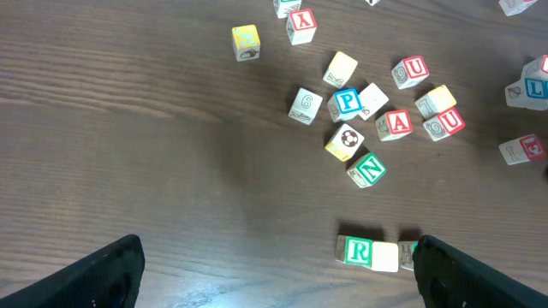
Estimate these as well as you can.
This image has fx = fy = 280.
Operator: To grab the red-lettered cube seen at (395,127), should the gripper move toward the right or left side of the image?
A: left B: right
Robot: B
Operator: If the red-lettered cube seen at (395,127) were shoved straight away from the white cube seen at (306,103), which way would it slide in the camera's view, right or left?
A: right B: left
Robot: A
